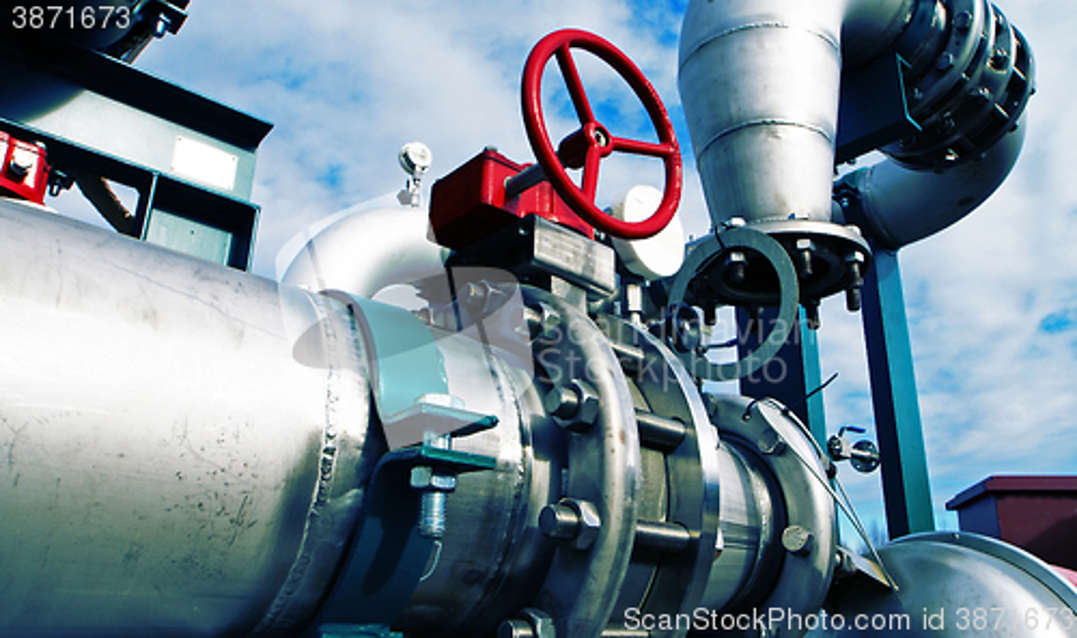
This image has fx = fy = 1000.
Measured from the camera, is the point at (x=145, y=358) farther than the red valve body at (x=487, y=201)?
No
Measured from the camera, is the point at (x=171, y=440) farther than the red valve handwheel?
No
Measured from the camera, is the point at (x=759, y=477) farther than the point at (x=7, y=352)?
Yes
